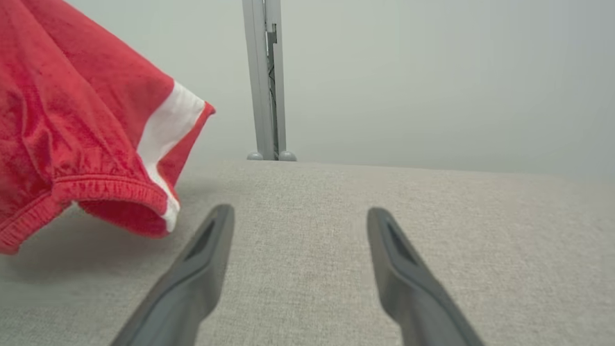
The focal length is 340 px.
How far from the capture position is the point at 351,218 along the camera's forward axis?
1.028 feet

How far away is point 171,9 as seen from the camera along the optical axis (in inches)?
26.00

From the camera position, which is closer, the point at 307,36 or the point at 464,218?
the point at 464,218

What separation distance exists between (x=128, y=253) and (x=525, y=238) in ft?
1.100

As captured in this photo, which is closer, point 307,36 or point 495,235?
point 495,235

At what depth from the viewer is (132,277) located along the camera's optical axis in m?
0.247

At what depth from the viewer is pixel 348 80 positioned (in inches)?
26.63

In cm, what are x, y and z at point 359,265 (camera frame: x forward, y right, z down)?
(25.5, 3.9, 7.0)

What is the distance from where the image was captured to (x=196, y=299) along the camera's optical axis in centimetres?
7.4

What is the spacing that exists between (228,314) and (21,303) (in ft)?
0.497

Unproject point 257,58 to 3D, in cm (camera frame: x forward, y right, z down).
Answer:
(67.8, -10.0, -22.4)

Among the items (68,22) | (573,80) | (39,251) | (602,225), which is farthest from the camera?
(573,80)

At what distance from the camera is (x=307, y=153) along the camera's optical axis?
0.760 m

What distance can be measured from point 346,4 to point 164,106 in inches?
18.90

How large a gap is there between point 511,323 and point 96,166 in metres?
0.277

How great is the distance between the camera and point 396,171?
16.35 inches

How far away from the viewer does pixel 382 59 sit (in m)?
0.651

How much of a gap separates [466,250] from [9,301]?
347 mm

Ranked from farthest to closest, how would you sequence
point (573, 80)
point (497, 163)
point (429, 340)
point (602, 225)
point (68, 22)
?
point (497, 163), point (573, 80), point (602, 225), point (68, 22), point (429, 340)

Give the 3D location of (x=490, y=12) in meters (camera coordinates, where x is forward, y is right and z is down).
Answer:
(0.592, 0.311, -0.273)

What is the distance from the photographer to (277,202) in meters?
0.340

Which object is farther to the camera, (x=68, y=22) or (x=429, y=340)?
(x=68, y=22)

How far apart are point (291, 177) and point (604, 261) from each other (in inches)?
11.70
